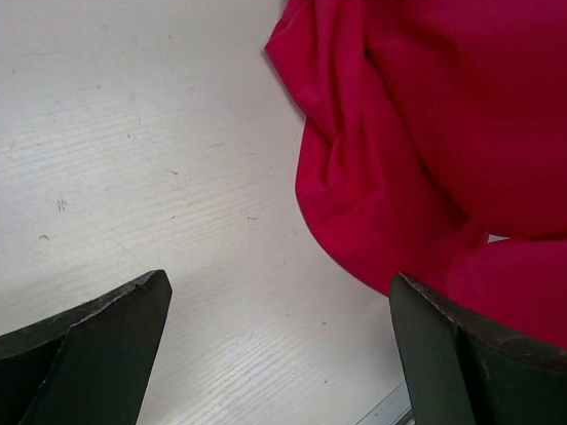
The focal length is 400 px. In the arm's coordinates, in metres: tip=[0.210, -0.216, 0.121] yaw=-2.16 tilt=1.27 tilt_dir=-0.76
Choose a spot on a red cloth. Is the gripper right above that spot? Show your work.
Red cloth: pixel (465, 109)
Where the gripper would land: (194, 316)
Error right in the image ≈ 0.149 m
Error up in the image ≈ 0.141 m
Image right, in the arm's axes = (cos(yaw), sin(yaw)) = (cos(-2.16), sin(-2.16)) = (-0.556, -0.831)
Image up, in the arm's axes = (-sin(yaw), cos(yaw)) = (0.831, -0.556)
Move = error right × image right + error up × image up = 0.149 × (-0.556, -0.831) + 0.141 × (0.831, -0.556) = (0.034, -0.202) m
New position = tip + move = (0.210, -0.216) + (0.034, -0.202) = (0.244, -0.418) m
Distance to move = √(0.034² + (-0.202)²) = 0.205 m
Lined up (within 0.02 m)? 0.205 ≥ 0.02, so no
